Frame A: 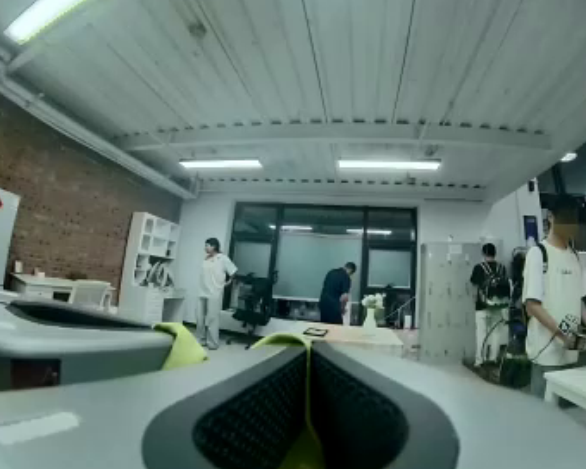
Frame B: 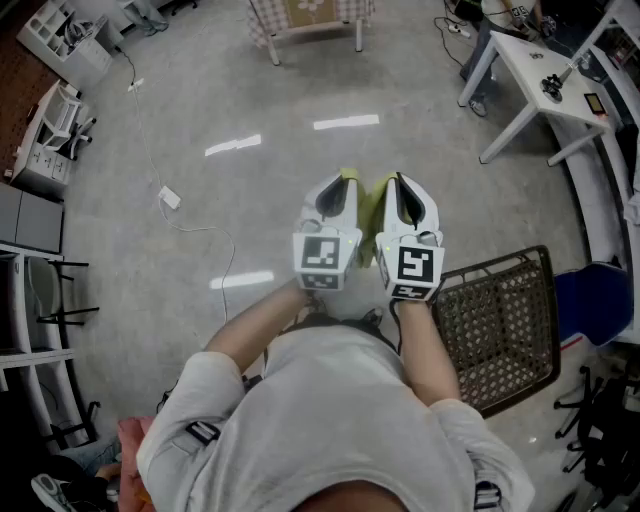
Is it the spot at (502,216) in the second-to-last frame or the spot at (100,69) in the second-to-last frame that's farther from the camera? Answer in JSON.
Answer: {"estimate": "spot at (502,216) in the second-to-last frame"}
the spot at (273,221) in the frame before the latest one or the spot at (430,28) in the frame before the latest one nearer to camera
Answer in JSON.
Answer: {"estimate": "spot at (430,28) in the frame before the latest one"}
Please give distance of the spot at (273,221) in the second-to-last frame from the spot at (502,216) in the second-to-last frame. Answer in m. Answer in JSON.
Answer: {"estimate_m": 4.31}
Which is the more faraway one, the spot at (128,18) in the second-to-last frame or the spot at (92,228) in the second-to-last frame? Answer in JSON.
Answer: {"estimate": "spot at (92,228) in the second-to-last frame"}
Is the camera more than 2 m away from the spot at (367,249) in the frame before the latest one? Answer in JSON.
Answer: {"estimate": true}
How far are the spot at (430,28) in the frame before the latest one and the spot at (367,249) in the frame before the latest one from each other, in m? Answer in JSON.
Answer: {"estimate_m": 3.70}
